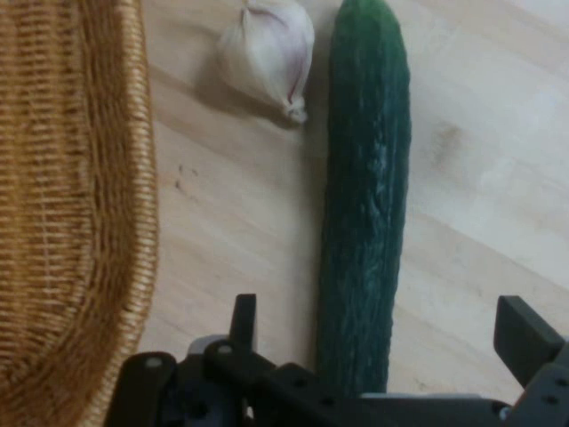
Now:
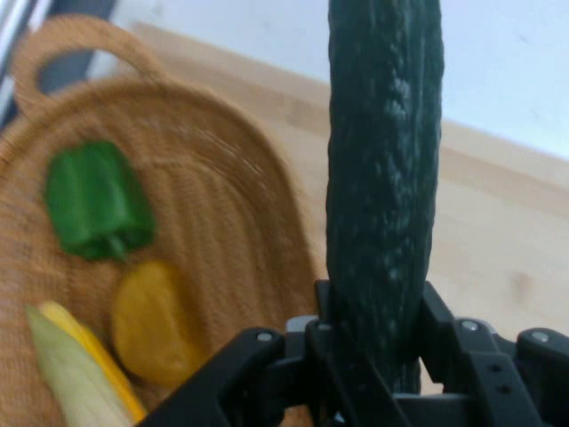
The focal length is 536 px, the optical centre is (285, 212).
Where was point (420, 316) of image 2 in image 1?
moved
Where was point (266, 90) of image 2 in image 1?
out of view
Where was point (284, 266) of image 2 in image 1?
[92, 63]
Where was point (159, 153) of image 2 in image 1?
out of view
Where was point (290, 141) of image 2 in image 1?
out of view
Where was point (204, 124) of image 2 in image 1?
out of view
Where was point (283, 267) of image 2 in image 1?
[90, 64]
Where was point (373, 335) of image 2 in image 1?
moved
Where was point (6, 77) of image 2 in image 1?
out of view
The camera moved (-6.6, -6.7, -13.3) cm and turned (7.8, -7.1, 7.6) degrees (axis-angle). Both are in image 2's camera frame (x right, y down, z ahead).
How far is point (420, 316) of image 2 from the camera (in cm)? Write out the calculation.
In image 1: it moved, so can't triangulate
Depth ≈ 15.4 cm
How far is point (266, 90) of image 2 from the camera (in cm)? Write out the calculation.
In image 1: out of view, so can't triangulate
Depth ≈ 44.9 cm
